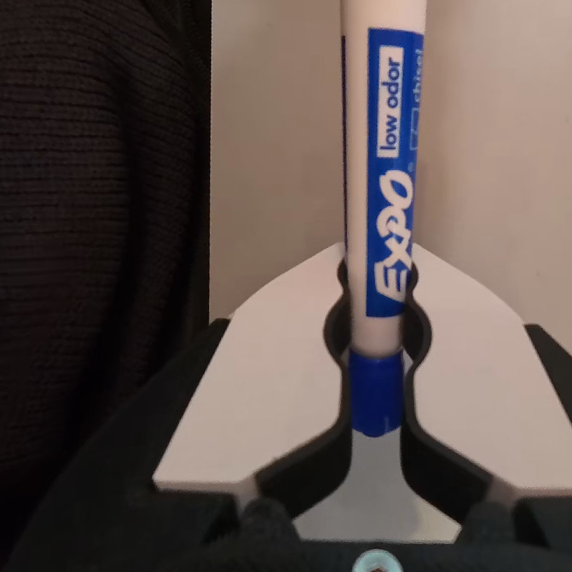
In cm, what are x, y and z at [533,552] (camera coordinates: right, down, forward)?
(3.0, 3.2, 4.9)

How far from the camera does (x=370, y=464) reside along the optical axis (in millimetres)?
191

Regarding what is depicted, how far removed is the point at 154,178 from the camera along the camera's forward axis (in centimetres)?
23.6

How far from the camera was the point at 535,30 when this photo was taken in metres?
0.161

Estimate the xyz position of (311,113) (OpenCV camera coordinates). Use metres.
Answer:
(0.013, -0.077, 0.195)

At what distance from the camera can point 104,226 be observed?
0.729 ft

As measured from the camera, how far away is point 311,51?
0.637 feet

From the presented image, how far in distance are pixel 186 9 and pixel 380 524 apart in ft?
1.049

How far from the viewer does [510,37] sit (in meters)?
0.164

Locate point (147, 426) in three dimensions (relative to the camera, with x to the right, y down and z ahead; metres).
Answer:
(-0.021, 0.023, 0.080)

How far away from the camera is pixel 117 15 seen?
0.228 metres

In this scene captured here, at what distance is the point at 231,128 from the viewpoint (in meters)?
0.208

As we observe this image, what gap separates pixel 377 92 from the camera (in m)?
0.089
